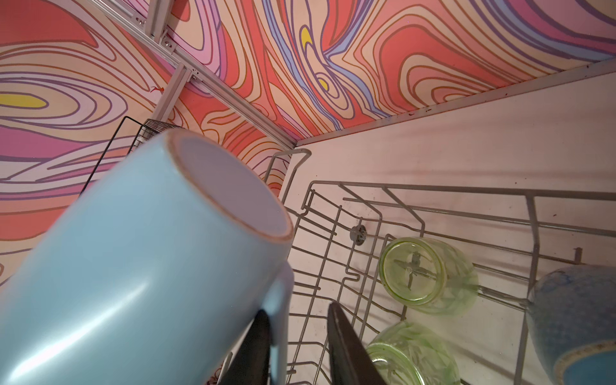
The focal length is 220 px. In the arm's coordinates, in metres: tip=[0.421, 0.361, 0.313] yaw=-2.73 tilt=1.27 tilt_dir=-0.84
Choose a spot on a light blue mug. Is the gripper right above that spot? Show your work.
Light blue mug: pixel (133, 249)
Spot straight below the gripper: (293, 315)
Gap right in the picture ≈ 0.009 m (measured in the arm's xy plane; from this camera angle, the point appears left of the landing spot)
Gap up in the picture ≈ 0.005 m
Picture right, in the arm's axes = (cos(yaw), sin(yaw)) = (cos(-2.73), sin(-2.73)) = (-0.916, -0.400)
Picture up, in the arm's axes = (-sin(yaw), cos(yaw)) = (0.400, -0.916)
Move = gap right * picture right + gap up * picture up = 0.009 * (-0.916, -0.400) + 0.005 * (0.400, -0.916) = (-0.006, -0.008) m
New position = tip + move = (0.421, 0.361) + (-0.006, -0.008) = (0.415, 0.353) m
Distance to move = sqrt((-0.006)^2 + (-0.008)^2) = 0.010 m
Lined up (within 0.02 m)? 0.010 < 0.02, so yes
